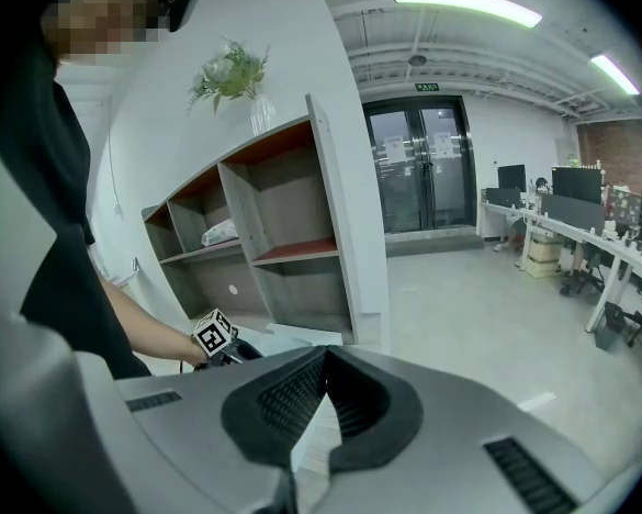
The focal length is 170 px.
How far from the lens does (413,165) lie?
8.113 feet

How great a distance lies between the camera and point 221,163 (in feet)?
1.13

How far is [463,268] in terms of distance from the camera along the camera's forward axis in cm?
191.5

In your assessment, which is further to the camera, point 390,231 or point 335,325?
point 390,231

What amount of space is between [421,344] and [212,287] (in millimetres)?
1650

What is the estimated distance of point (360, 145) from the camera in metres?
0.36

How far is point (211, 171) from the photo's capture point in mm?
381

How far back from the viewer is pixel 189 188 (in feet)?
1.45

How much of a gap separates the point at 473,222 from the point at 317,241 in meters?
3.57

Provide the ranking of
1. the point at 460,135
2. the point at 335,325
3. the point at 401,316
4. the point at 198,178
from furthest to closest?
the point at 460,135 → the point at 401,316 → the point at 335,325 → the point at 198,178

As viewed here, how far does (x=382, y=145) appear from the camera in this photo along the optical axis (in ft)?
8.14

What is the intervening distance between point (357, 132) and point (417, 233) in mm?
3062

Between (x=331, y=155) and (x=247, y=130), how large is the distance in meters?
0.31

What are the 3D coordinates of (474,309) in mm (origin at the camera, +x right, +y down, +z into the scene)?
(1613, 538, 1307)

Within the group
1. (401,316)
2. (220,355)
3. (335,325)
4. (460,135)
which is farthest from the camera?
(460,135)

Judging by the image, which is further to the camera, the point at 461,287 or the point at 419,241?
the point at 419,241

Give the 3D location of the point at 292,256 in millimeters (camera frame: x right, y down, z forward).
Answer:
(-67, -1, 384)

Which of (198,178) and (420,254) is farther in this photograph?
(420,254)

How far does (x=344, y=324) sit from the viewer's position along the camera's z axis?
0.52 meters

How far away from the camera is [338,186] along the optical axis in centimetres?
36.7

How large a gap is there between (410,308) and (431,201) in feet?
6.99

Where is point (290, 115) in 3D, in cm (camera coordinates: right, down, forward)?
(-8.5, -38.3, 37.1)

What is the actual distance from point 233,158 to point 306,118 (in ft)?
0.69
